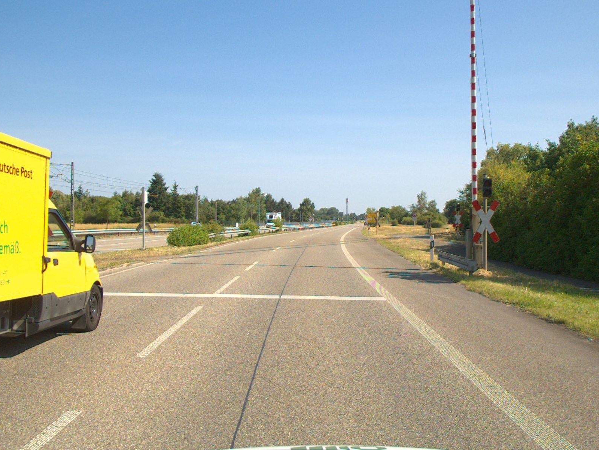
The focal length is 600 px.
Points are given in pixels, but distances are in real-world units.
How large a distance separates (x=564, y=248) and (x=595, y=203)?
2.30 meters

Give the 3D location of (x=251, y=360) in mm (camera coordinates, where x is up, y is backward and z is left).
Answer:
(-1428, -6703, 535)

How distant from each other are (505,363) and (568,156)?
58.2 feet

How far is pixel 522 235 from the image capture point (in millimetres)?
27643

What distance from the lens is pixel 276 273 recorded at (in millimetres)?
17840

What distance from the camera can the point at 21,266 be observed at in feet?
20.2

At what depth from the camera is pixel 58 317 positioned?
7092mm

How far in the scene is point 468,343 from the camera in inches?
310

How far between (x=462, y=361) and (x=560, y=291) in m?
8.76

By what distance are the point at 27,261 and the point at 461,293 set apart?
9.55 m

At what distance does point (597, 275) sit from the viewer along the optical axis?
1927 centimetres

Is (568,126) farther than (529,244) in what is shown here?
Yes

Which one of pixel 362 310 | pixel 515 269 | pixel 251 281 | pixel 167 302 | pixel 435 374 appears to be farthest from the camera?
pixel 515 269

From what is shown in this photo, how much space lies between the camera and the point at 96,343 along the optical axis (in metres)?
7.54

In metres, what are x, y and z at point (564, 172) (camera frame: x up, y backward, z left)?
(1.84, -22.28, -9.82)

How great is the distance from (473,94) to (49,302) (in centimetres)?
1592

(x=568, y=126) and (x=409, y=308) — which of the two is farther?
(x=568, y=126)

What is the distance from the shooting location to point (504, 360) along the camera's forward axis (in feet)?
22.5

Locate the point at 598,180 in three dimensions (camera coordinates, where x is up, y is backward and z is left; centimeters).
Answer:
(151, -2153, -1070)

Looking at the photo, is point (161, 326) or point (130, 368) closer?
point (130, 368)

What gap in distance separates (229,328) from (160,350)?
177 cm

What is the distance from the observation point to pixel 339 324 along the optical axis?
9.21 m

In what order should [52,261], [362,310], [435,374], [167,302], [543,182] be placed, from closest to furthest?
[435,374], [52,261], [362,310], [167,302], [543,182]
